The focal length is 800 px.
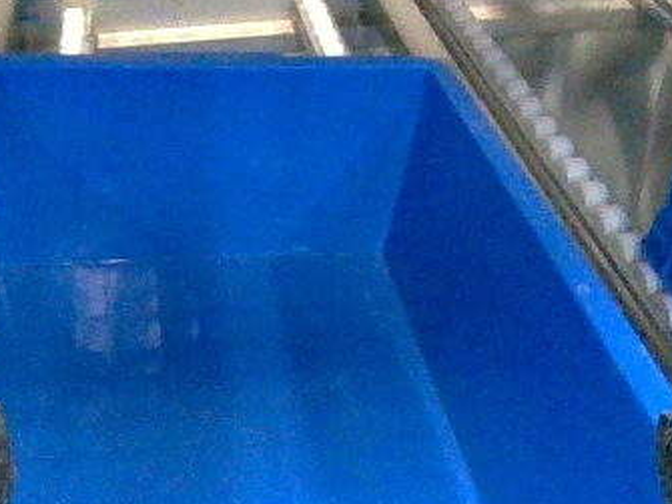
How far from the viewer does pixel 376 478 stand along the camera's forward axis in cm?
49.8

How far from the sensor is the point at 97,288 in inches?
24.01

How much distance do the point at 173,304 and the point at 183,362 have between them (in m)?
0.06

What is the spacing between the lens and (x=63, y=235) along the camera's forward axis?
0.62m

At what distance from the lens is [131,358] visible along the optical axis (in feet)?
1.82

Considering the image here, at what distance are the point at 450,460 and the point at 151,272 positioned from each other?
0.28 metres

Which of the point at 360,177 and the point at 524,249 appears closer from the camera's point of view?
the point at 524,249

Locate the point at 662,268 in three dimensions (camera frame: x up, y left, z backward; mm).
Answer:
(-13, -259, -659)

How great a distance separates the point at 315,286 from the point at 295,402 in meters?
0.13

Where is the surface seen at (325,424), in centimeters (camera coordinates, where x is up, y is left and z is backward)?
(-11.5, 0.7, -53.0)

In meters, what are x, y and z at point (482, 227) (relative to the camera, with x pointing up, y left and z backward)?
(0.015, -0.092, -0.520)

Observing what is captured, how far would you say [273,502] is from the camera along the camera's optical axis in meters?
0.47

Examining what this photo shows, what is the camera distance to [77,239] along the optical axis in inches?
24.44

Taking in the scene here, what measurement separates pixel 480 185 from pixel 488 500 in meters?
0.20

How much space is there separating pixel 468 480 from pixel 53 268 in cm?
35.4

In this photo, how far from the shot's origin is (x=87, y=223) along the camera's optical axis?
61.5cm

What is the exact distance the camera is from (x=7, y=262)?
0.61 meters

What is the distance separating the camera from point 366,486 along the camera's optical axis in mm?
493

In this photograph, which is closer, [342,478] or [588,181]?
[342,478]

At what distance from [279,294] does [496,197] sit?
0.20m
